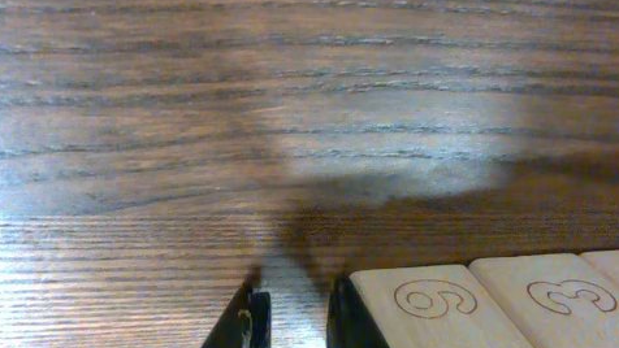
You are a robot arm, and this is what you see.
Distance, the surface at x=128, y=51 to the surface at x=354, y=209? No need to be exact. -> 5 cm
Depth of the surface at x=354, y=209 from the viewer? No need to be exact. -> 9 cm
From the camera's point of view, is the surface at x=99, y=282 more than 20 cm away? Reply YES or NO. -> NO
